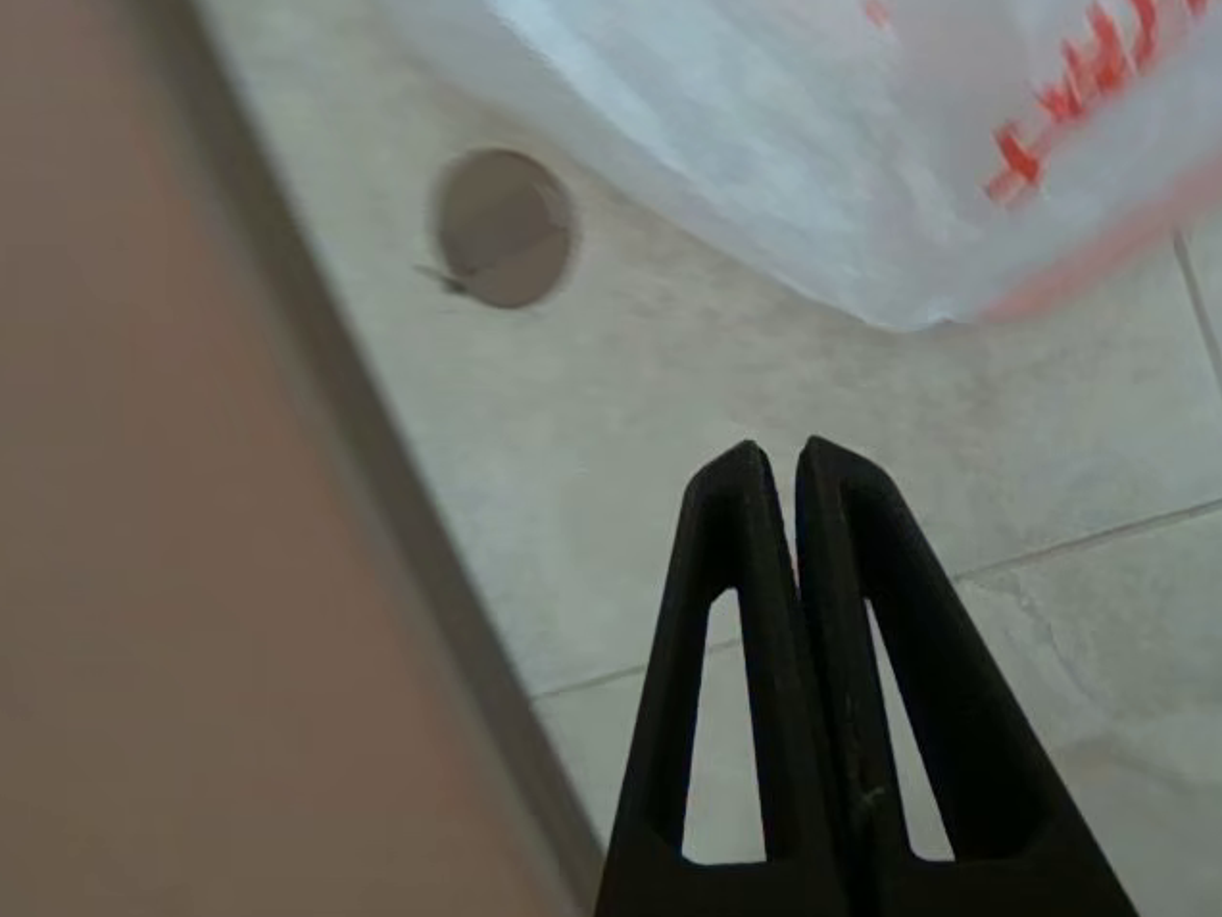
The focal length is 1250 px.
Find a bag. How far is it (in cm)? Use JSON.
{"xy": [925, 54], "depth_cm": 33.6}
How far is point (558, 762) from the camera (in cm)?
53.0
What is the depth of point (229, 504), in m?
0.42
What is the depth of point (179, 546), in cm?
39.9
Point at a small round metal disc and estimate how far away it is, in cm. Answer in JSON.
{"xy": [498, 198], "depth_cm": 46.9}
